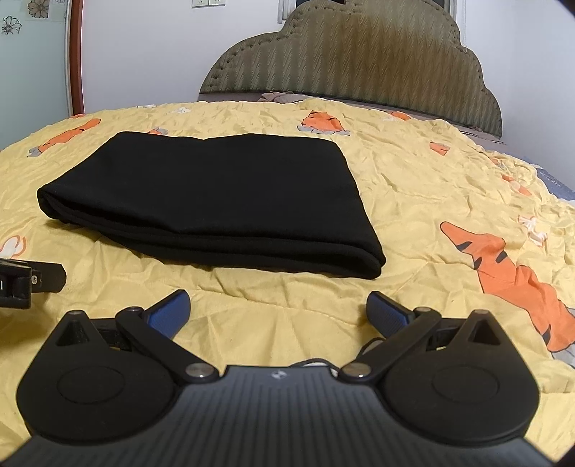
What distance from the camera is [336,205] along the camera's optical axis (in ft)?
0.709

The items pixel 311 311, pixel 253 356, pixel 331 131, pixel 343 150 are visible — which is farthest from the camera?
pixel 331 131

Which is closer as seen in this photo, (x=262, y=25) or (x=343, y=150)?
(x=343, y=150)

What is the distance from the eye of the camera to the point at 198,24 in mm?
1015

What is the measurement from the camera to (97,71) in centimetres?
103.5

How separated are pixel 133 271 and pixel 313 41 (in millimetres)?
1401

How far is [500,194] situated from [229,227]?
436 mm

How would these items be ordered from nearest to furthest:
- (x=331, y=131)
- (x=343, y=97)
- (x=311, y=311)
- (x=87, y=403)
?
(x=87, y=403)
(x=311, y=311)
(x=331, y=131)
(x=343, y=97)

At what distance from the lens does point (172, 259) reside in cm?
17.3

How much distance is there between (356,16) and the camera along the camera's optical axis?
1029mm

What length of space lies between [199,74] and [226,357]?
4.702 feet

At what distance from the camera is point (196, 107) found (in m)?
0.611

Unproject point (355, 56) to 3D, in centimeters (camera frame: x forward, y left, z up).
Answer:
(116.3, -38.5, 93.5)

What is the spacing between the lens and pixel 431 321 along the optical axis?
81 mm

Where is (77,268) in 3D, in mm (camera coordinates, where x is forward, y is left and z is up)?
(153, 151, -27)

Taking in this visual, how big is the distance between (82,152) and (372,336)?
0.577 meters

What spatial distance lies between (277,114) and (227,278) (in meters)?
0.491

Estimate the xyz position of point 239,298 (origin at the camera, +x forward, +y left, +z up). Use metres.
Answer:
(0.157, 0.026, -0.040)

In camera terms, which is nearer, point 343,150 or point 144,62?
point 343,150

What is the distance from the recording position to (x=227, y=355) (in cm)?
12.5

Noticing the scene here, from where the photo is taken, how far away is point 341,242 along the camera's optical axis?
0.564 feet

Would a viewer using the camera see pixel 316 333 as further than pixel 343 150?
No

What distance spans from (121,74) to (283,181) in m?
1.483
